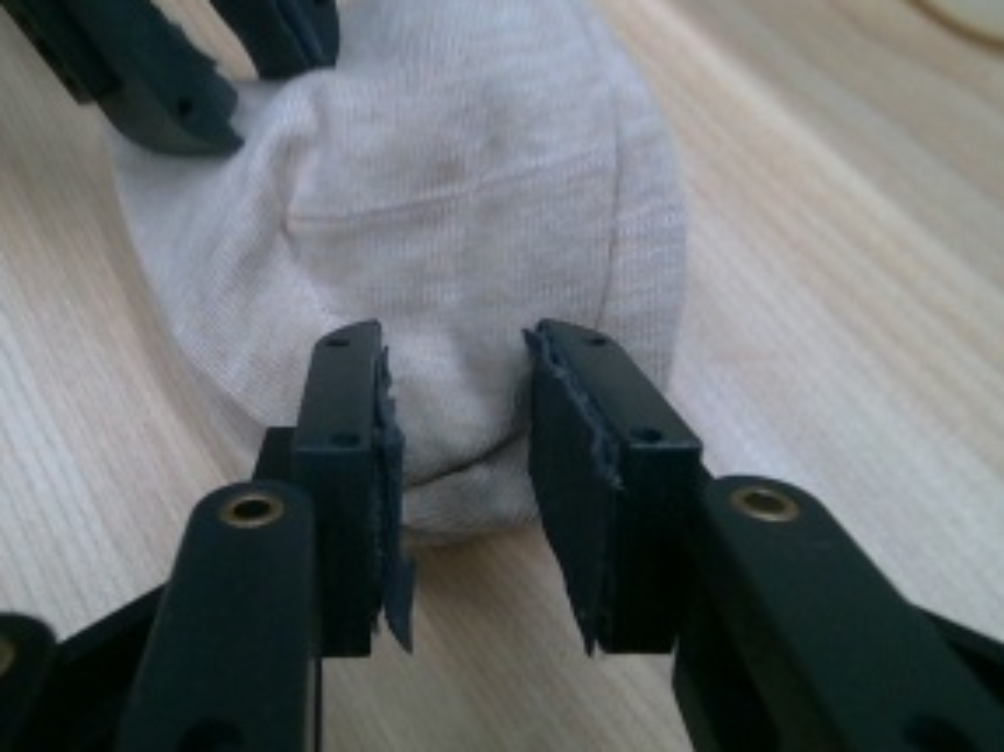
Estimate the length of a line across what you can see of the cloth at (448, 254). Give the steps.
Real size ≈ 6.5 cm
Opposite edges: (221, 389), (663, 127)
Size in the image = √((663 − 221)² + (389 − 127)²) = 514 px
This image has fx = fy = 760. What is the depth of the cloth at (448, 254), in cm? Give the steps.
Distance from the camera = focal length × real size / size in the image = 760 × 6.5 / 514 = 9.6 cm
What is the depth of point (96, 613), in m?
0.112
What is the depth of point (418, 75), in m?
0.102
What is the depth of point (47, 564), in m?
0.115
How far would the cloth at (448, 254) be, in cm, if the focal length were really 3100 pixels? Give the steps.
Distance from the camera = focal length × real size / size in the image = 3100 × 6.5 / 514 = 39.2 cm
